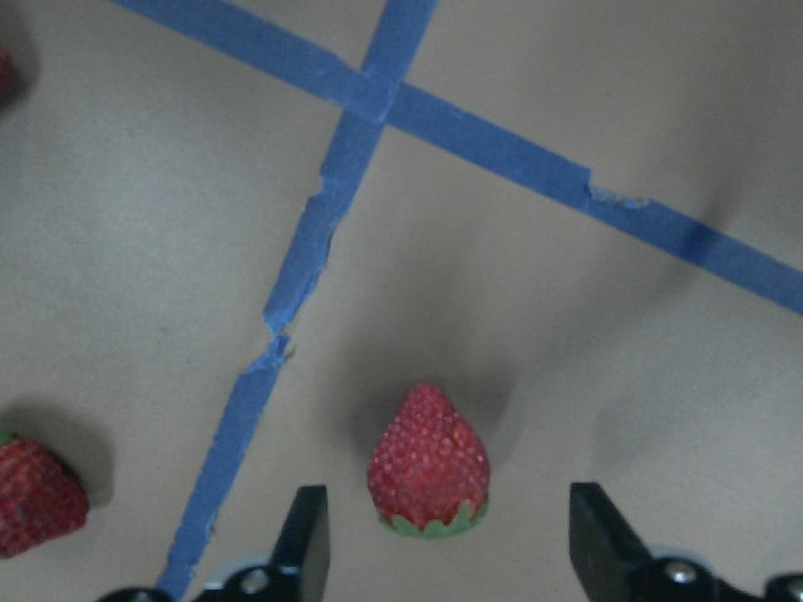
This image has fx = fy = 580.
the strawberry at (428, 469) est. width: 3.0 cm.
